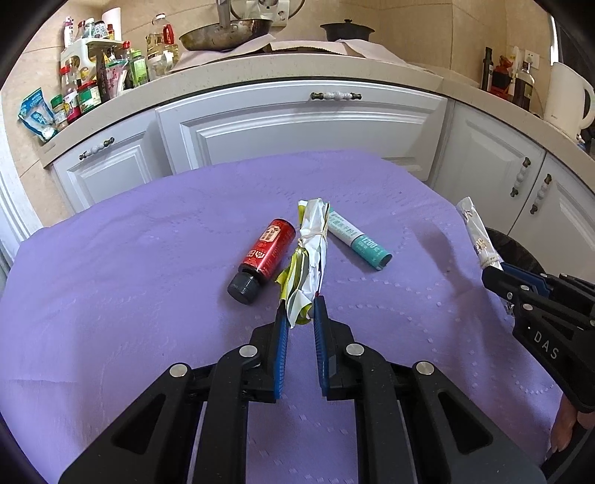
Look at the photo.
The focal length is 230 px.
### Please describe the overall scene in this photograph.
A black gripper with blue-lined jaws extends over a surface covered in purple material, where a crumpled white-and-yellow wrapper, a red bottle with a black cap and a teal-and-white tube lie close together. At the right, another black device marked "DAS" is near a second crumpled wrapper, with part of a person's hand visible below it. Behind the surface, white cabinets support a beige counter holding bottles, pans and a white kettle.

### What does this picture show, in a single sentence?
The picture shows a black gripper reaching toward a few small items on a purple-covered surface in a kitchen with white cabinets.

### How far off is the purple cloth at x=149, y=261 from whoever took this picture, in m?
0.183

